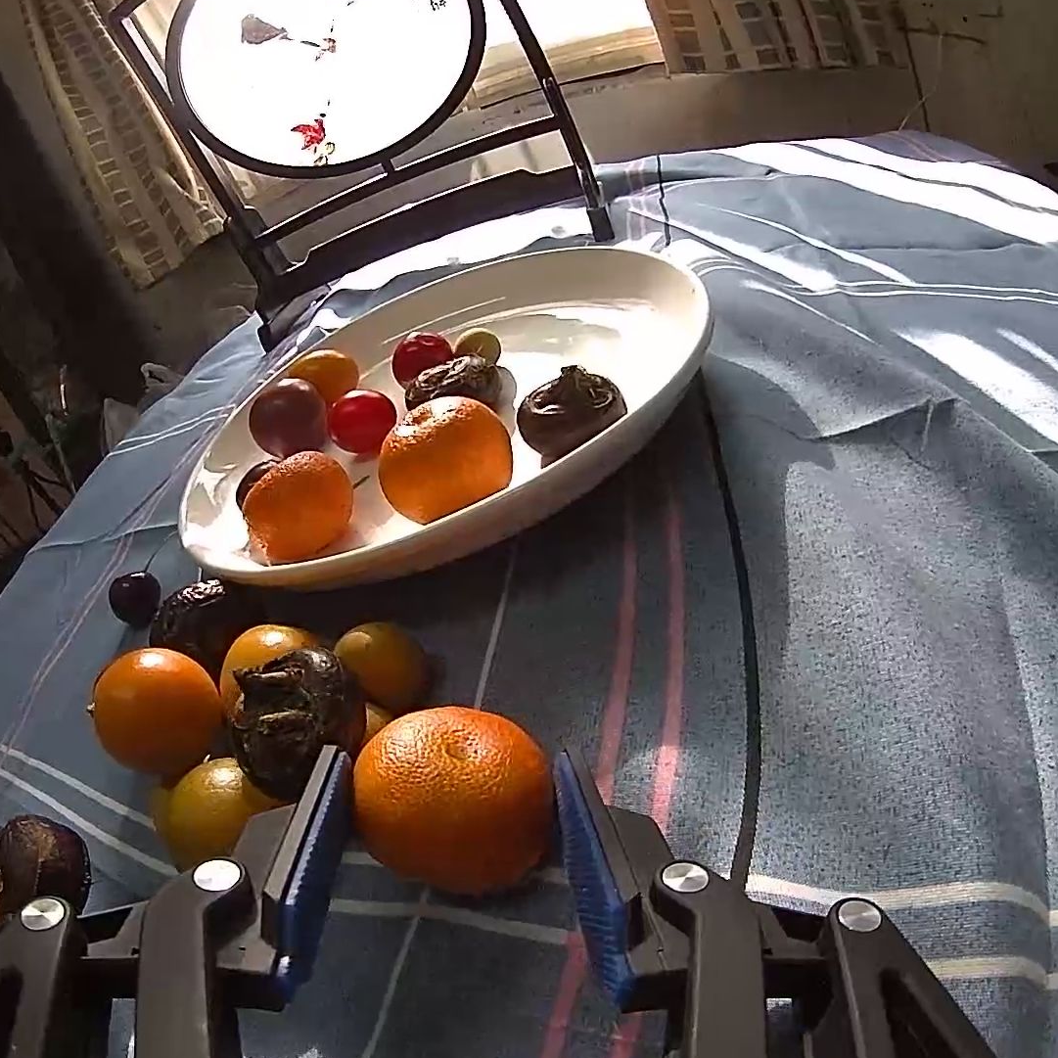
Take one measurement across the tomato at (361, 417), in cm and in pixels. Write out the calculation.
Actual span: about 3.0 cm
Opposite edges: (342, 447), (378, 392)
Apparent span = sqrt((378 - 342)^2 + (447 - 392)^2) = 66 px
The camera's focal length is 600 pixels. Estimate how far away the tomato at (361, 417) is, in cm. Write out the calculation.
Distance = focal length * actual span / apparent span = 600 * 3.0 / 66 = 27.3 cm
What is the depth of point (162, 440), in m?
0.466
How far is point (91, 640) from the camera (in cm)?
29.1
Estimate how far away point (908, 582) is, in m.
0.120
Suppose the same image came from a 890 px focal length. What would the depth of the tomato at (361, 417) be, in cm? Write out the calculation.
Distance = focal length * actual span / apparent span = 890 * 3.0 / 66 = 40.5 cm
